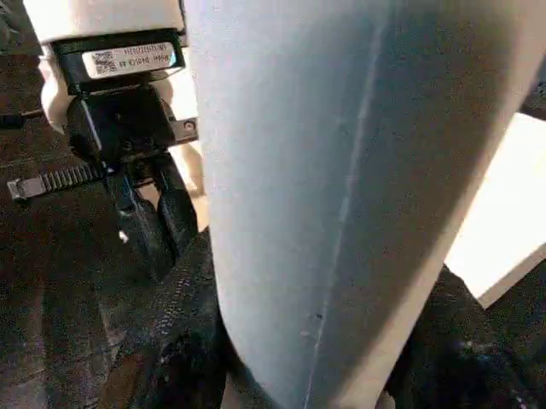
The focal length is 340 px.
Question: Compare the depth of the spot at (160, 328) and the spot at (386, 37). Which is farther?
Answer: I'd go with the spot at (160, 328).

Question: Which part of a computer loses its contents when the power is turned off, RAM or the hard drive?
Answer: RAM

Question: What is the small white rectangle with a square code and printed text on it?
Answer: It is a label stuck on a piece of robot hardware.

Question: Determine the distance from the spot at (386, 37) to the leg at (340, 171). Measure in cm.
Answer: Estimated: 1.6 centimetres.

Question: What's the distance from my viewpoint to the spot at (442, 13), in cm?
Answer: I'd estimate 3.6 centimetres.

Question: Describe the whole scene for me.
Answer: A big, smooth, pale tapered object with a faint seam line fills the middle of the view. Black and white robot hardware is at the upper left, a flat white surface shows on the right, and the background is dark.

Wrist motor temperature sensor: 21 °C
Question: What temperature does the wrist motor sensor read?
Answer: The wrist motor sensor reads 21 °C.

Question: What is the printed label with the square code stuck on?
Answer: A black and white robot part

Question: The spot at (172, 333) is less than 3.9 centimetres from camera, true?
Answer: No.

